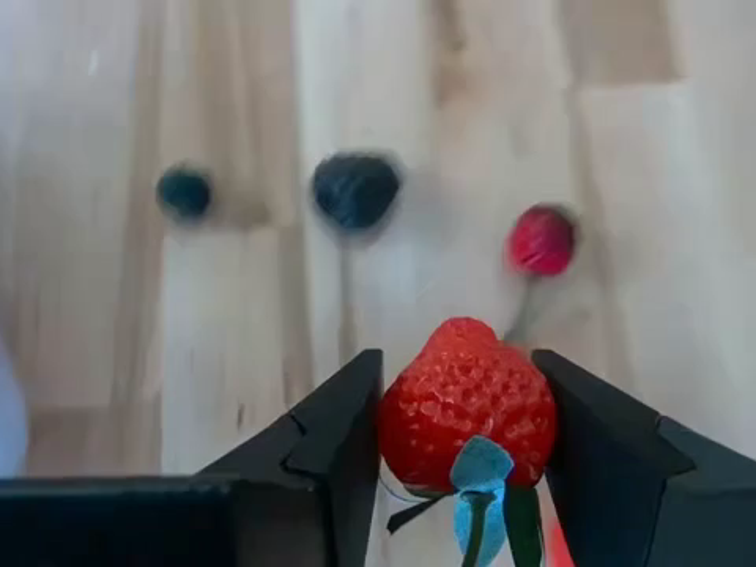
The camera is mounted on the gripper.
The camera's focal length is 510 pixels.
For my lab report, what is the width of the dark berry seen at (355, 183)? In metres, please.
0.023

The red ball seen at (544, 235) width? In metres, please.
0.020

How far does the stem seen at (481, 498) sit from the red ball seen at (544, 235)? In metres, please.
0.082

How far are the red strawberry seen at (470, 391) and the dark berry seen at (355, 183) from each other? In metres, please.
0.078

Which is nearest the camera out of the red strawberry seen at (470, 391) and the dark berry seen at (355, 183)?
red strawberry

